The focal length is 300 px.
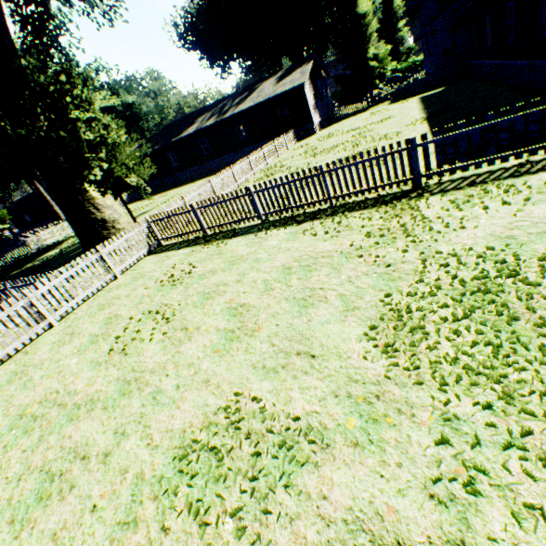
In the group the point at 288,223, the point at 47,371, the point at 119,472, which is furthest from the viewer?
the point at 288,223

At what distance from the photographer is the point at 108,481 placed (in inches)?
143

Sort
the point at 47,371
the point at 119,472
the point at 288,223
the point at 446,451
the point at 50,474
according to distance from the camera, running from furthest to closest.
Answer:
the point at 288,223, the point at 47,371, the point at 50,474, the point at 119,472, the point at 446,451

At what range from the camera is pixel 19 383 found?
669 cm

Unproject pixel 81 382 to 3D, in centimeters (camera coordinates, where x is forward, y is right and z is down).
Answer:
(578, -364, 207)

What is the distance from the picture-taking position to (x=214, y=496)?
302 centimetres

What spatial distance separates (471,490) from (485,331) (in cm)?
181

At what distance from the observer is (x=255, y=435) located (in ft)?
11.2

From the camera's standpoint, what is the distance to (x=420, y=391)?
3126mm

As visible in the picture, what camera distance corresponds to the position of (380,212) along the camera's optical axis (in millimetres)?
7450

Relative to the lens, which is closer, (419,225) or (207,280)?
(419,225)

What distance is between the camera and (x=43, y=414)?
5328mm

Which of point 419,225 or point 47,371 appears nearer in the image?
point 419,225

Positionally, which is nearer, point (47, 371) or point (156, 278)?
point (47, 371)

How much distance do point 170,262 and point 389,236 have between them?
23.7ft

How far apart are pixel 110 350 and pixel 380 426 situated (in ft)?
18.4

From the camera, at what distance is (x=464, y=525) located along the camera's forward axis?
2157mm

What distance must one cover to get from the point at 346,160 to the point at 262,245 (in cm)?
340

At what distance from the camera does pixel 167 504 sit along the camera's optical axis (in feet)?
10.3

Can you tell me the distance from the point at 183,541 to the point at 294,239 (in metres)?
6.37

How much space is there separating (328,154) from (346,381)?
15.9 metres

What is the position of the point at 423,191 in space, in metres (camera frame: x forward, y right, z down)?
(7.54, 3.90, -2.11)

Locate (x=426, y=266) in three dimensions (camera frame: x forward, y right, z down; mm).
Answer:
(4825, 2535, -119)
